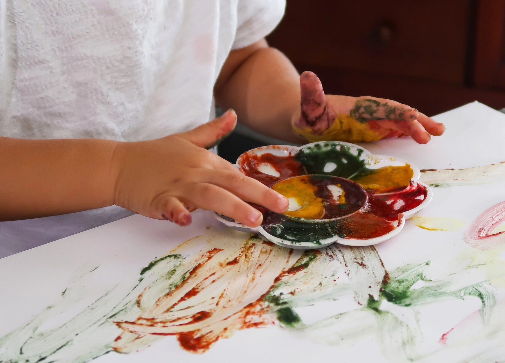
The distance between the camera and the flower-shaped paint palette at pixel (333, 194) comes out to 0.53m.
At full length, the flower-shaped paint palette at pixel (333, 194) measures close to 0.16m.
